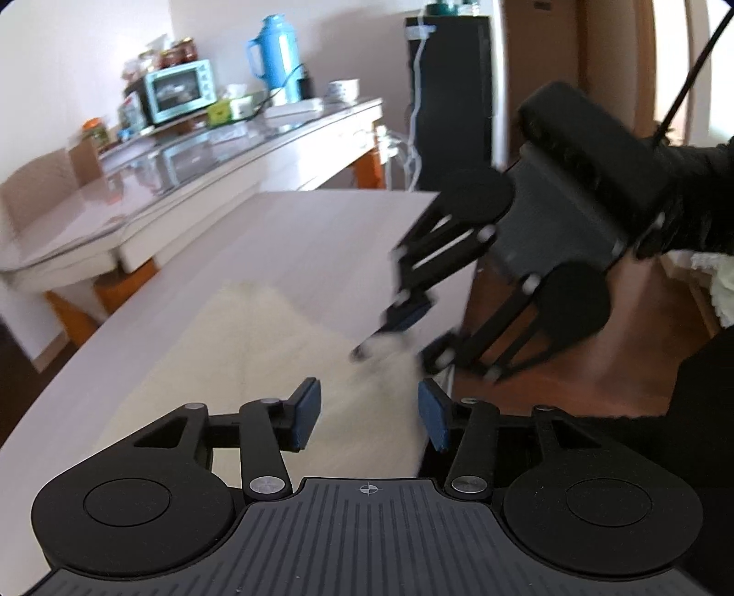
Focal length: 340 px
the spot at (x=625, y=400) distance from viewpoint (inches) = 34.9
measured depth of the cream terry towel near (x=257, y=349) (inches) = 10.4
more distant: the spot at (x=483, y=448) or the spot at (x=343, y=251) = spot at (x=343, y=251)
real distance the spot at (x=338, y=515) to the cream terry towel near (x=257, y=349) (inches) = 9.1
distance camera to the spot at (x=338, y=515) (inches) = 1.9
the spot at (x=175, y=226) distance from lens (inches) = 16.2
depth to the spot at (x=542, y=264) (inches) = 6.6
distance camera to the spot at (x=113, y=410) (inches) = 8.9
